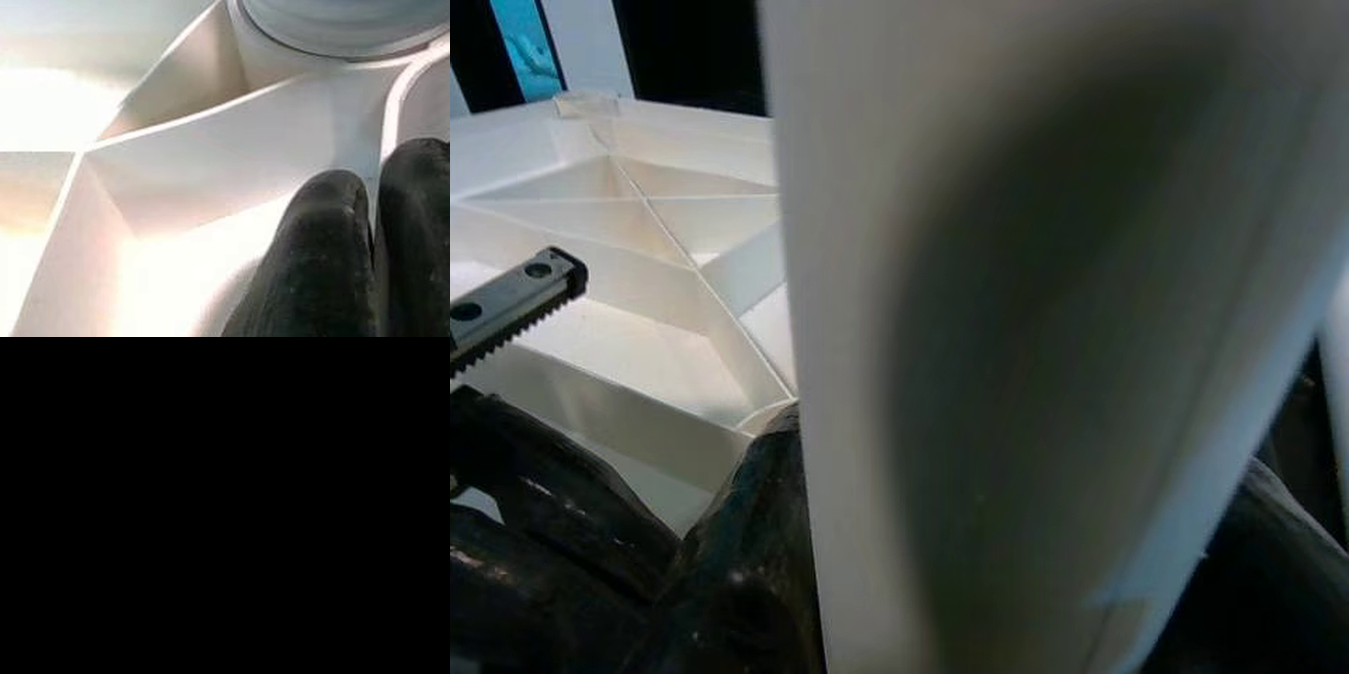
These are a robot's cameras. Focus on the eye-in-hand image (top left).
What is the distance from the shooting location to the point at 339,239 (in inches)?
2.85

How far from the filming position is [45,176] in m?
0.14

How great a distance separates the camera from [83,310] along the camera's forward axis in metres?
0.13

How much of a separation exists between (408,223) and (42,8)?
0.14 meters

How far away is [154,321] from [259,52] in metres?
0.06

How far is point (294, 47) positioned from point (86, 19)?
0.08 metres

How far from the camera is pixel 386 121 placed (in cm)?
11.4

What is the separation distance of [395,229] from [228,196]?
7.0cm

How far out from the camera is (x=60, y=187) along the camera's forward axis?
0.452 ft

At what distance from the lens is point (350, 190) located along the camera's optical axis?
84 millimetres

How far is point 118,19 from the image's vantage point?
0.18 metres

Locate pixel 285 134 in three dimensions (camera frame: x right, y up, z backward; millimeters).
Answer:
(13, 7, -132)

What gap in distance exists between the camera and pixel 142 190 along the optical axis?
139mm

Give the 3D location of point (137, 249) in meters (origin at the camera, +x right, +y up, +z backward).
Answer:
(-0.019, -0.017, -0.149)

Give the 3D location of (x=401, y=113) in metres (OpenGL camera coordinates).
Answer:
(0.032, 0.010, -0.117)

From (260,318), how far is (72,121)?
0.13m

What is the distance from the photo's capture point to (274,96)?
0.12 metres
